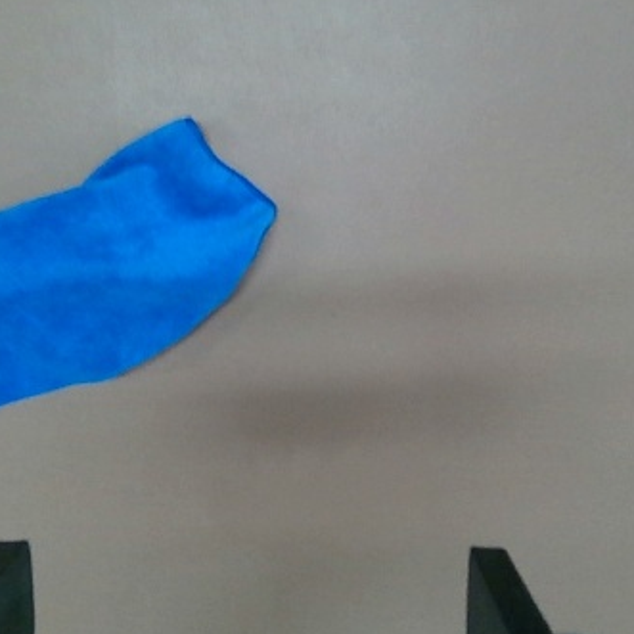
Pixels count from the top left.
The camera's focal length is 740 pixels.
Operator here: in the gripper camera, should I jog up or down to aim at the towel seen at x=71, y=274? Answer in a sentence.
Move up in the image.
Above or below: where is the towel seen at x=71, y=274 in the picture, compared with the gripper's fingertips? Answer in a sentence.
In the picture, the towel seen at x=71, y=274 is above the gripper's fingertips.
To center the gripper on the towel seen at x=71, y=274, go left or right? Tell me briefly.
Left, as far as I can tell.
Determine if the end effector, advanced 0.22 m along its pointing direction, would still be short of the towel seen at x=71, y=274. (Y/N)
Y
